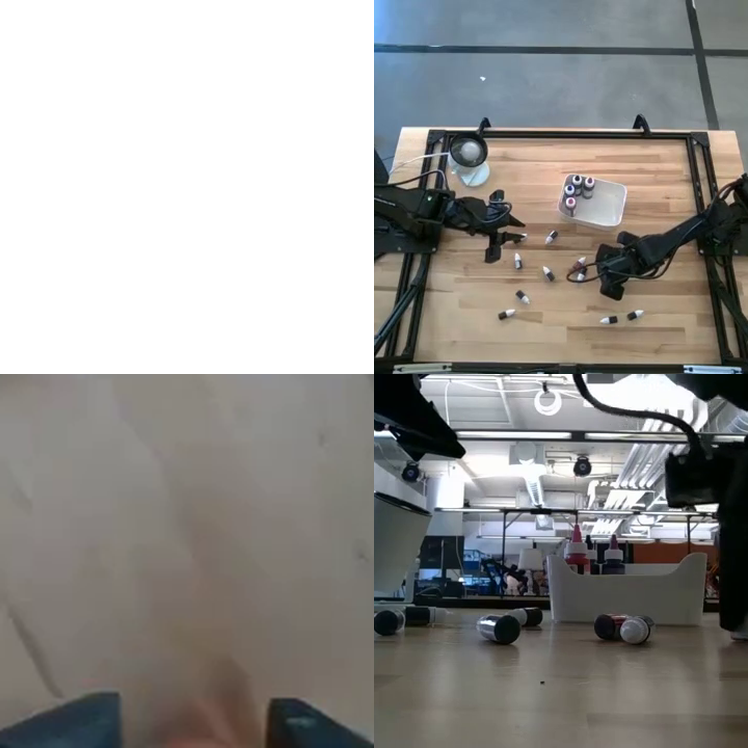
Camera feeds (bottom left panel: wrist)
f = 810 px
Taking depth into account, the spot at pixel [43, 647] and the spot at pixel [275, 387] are 4.9 centimeters apart.
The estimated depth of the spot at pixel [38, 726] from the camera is 9.4 centimeters.
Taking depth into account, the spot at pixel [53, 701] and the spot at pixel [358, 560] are 4.7 centimeters apart.
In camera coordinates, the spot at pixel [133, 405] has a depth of 11.4 centimeters.
